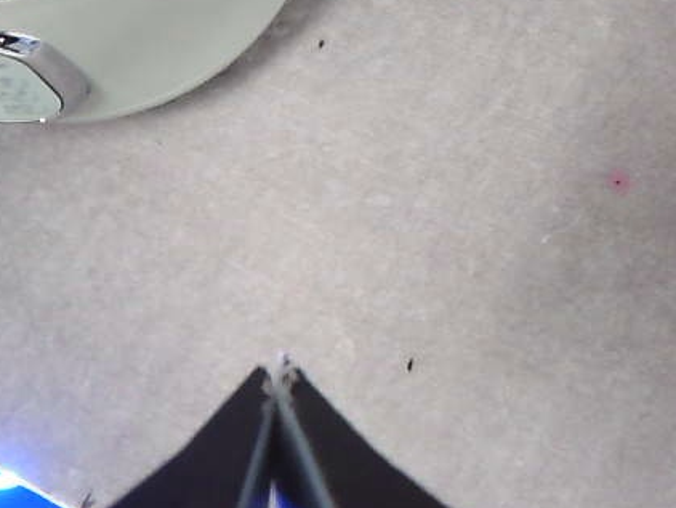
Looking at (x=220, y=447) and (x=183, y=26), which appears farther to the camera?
(x=183, y=26)

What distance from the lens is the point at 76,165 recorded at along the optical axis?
0.358 meters

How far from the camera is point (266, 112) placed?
14.34 inches

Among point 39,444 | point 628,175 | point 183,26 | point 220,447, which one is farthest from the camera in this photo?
point 628,175

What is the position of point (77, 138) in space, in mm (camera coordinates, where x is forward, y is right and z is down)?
(360, -133, -59)

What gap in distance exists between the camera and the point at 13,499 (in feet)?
1.099

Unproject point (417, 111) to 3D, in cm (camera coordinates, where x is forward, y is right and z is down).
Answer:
(36.6, 4.0, -7.2)

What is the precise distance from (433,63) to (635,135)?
104mm

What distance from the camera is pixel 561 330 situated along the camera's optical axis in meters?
0.352

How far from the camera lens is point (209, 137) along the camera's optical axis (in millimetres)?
362

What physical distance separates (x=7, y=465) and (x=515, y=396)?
242mm

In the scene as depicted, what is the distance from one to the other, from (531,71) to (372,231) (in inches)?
4.49

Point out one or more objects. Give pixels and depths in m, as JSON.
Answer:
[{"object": "pot", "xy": [127, 21], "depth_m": 0.262}]

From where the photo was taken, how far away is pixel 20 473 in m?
0.335

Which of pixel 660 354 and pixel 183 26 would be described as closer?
pixel 183 26

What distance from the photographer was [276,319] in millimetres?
350

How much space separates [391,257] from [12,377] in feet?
0.635

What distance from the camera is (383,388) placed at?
1.136ft
